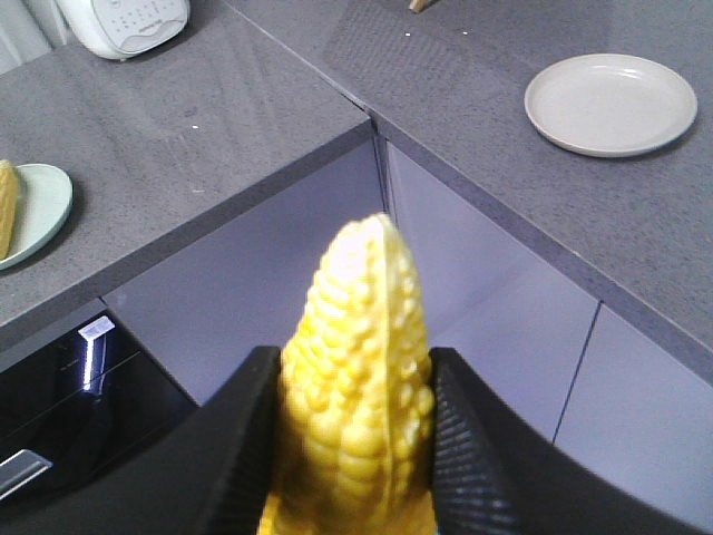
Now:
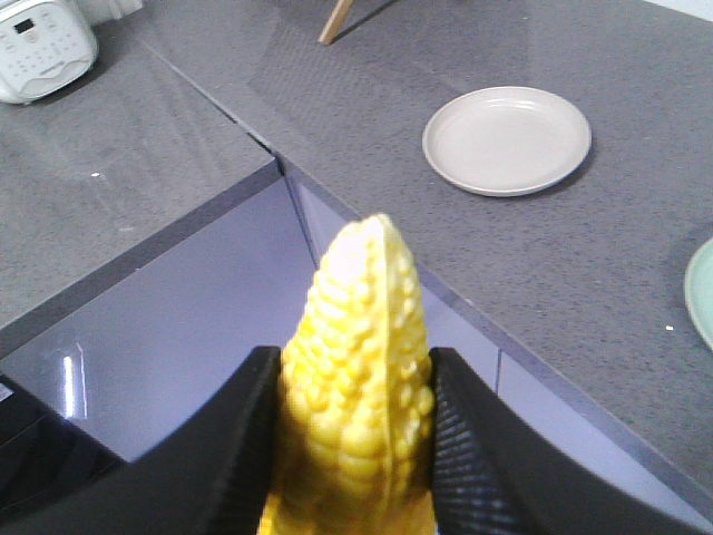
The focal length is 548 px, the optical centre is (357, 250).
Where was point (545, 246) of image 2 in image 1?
[652, 205]
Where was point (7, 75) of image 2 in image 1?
[109, 30]
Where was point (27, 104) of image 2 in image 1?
[123, 60]
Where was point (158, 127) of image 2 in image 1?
[253, 85]
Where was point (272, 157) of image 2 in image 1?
[367, 116]
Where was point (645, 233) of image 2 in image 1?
out of view
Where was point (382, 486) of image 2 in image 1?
moved
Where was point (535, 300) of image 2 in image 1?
[644, 254]
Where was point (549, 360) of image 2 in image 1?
[662, 310]
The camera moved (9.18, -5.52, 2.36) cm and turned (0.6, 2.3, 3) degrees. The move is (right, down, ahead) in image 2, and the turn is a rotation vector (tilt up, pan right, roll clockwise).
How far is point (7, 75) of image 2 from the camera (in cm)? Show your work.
Same point in image 1: (109, 30)
Lens distortion: small
Corrected for the turn = (109, 30) rotated by (-0.6, -2.3, -3) degrees = (72, 46)
Disparity in x = 72 − 7 = 65 px
Pixels from centre = 72 − 357 = -285 px
Depth = (focal length × move right − pixels from centre × move ahead) / disparity = (548 × 9.18 − (-285) × 2.36) / 65 = (5030.64 − (-672.6)) / 65 = 5703.24 / 65 = 87.7 cm
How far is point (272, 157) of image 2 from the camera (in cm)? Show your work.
Same point in image 1: (367, 116)
Lens distortion: small
Corrected for the turn = (367, 116) rotated by (-0.6, -2.3, -3) degrees = (338, 122)
Disparity in x = 338 − 272 = 66 px
Pixels from centre = 338 − 357 = -19 px
Depth = (focal length × move right − pixels from centre × move ahead) / disparity = (548 × 9.18 − (-19) × 2.36) / 66 = (5030.64 − (-44.84)) / 66 = 5075.48 / 66 = 76.9 cm
